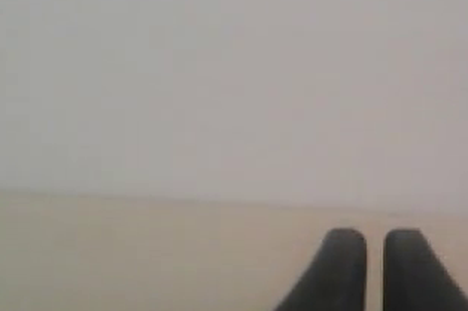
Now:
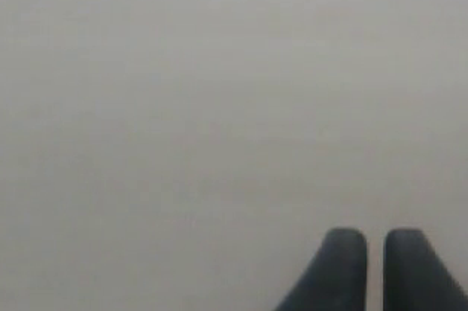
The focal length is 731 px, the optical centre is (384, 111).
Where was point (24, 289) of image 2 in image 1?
out of view
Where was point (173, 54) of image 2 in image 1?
[156, 279]
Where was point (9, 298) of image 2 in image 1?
out of view
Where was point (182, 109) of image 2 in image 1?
out of view
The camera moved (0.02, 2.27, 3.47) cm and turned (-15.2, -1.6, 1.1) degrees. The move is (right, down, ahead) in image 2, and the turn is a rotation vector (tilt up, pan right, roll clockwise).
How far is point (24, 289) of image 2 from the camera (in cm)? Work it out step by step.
Same point in image 1: out of view, so can't triangulate
Depth by eye: about 36.5 cm
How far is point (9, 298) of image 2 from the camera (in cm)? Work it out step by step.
Same point in image 1: out of view, so can't triangulate
Depth by eye: about 36.0 cm
